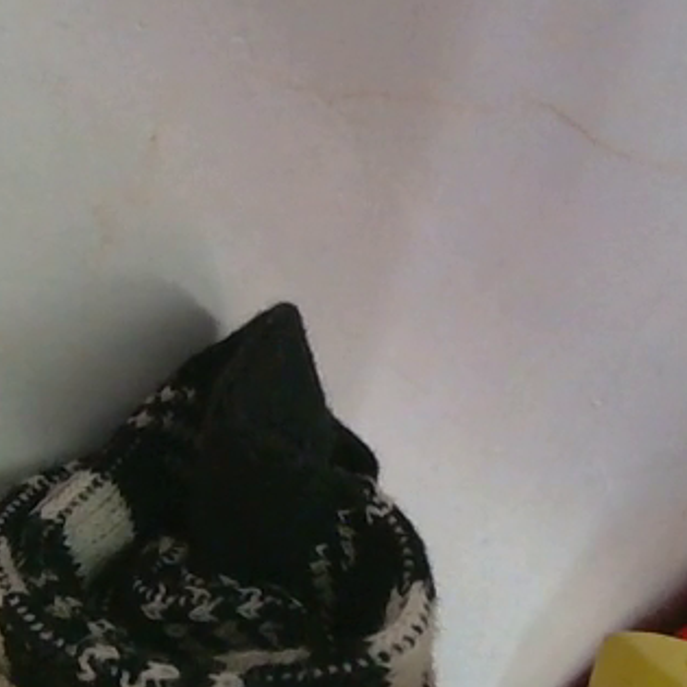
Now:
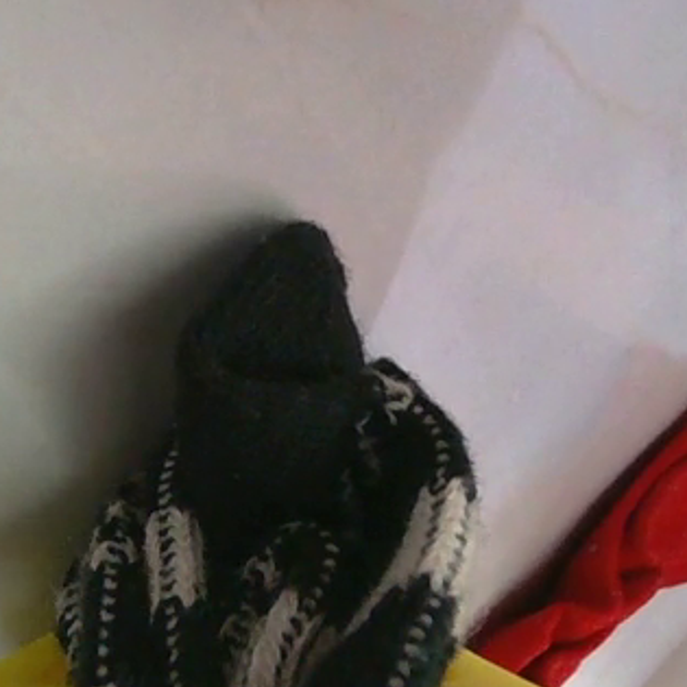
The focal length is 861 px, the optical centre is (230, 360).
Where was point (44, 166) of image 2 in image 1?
[200, 203]
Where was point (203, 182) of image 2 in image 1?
[299, 214]
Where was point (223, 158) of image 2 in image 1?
[311, 199]
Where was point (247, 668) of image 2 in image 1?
on the gripper
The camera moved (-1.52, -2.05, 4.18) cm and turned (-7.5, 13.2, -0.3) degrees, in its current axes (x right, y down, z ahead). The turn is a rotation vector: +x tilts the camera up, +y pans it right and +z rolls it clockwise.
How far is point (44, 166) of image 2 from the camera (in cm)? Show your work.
Same point in image 1: (200, 203)
Lens distortion: small
Corrected for the turn = (200, 203) rotated by (7.5, -13.2, 0.3) degrees = (-8, 74)
Parallax in y = 74 - 166 = -92 px
Pixels from centre = 74 - 360 = -286 px
Depth = (focal length · move down - pixels from centre · move ahead) / parallax = (861 · (-2.05) - (-286) · 4.18) / (-92) = (-1765.05 - (-1195.48)) / (-92) = -569.57 / (-92) = 6.2 cm
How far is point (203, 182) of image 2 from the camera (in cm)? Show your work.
Same point in image 1: (299, 214)
Lens distortion: small
Corrected for the turn = (299, 214) rotated by (7.5, -13.2, 0.3) degrees = (99, 92)
Parallax in x = 99 - 203 = -104 px
Pixels from centre = 99 - 230 = -131 px
Depth = (focal length · move right - pixels from centre · move ahead) / parallax = (861 · (-1.52) - (-131) · 4.18) / (-104) = (-1308.72 - (-547.58)) / (-104) = -761.14 / (-104) = 7.3 cm
